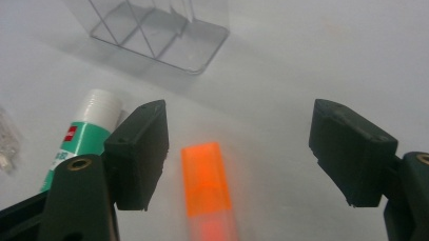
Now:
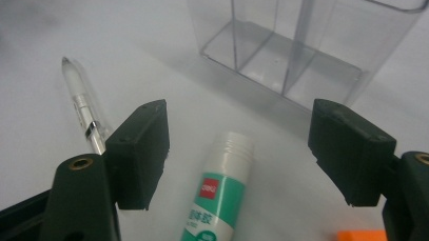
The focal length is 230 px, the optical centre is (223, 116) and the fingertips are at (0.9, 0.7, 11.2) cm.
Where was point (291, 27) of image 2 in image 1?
[168, 3]
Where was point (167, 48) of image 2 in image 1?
[60, 36]
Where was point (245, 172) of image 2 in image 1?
[107, 119]
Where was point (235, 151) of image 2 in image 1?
[98, 103]
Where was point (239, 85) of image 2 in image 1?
[121, 57]
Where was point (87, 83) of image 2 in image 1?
out of view
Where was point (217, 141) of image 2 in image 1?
[84, 98]
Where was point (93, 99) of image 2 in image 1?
out of view
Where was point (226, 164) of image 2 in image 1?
[87, 113]
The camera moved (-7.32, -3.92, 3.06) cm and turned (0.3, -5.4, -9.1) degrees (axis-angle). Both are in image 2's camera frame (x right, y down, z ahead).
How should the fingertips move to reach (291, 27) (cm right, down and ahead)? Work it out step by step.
Match in image 1: (168, 3)
Lens distortion: small
Without the rotation = (168, 3) rotated by (-0.3, 5.4, 9.1) degrees = (209, 1)
Disparity in x = 209 − 291 = -82 px
Pixels from centre = 209 − 223 = -14 px
Depth = (focal length × move right − pixels from centre × move ahead) ÷ disparity = (230 × (-7.32) − (-14) × 3.06) ÷ (-82) = (-1683.6 − (-42.84)) ÷ (-82) = -1640.76 ÷ (-82) = 20.0 cm
Right of the camera = (x − centre x) × depth ÷ focal length = (291 − 223) × 20.0 ÷ 230 = 5.9 cm
Down from the camera = (y − centre y) × depth ÷ focal length = (27 − 116) × 20.0 ÷ 230 = -7.7 cm
Offset = (right, down, depth) − fingertips = (5.9, -7.7, 20.0) − (0.9, 0.7, 11.2) = (5.0, -8.4, 8.8) cm
Is that point where the fingertips would close? no
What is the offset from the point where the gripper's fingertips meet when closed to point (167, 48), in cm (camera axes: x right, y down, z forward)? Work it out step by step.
Match in image 1: (60, 36)
Lens distortion: small
Without the rotation = (60, 36) rotated by (-0.3, 5.4, 9.1) degrees = (104, 20)
Disparity in x = 104 − 167 = -63 px
Pixels from centre = 104 − 223 = -119 px
Depth = (focal length × move right − pixels from centre × move ahead) ÷ disparity = (230 × (-7.32) − (-119) × 3.06) ÷ (-63) = (-1683.6 − (-364.14)) ÷ (-63) = -1319.46 ÷ (-63) = 20.9 cm
Right of the camera = (x − centre x) × depth ÷ focal length = (167 − 223) × 20.9 ÷ 230 = -5.1 cm
Down from the camera = (y − centre y) × depth ÷ focal length = (48 − 116) × 20.9 ÷ 230 = -6.2 cm
Offset = (right, down, depth) − fingertips = (-5.1, -6.2, 20.9) − (0.9, 0.7, 11.2) = (-6.0, -6.9, 9.7) cm
Is that point where the fingertips would close? no
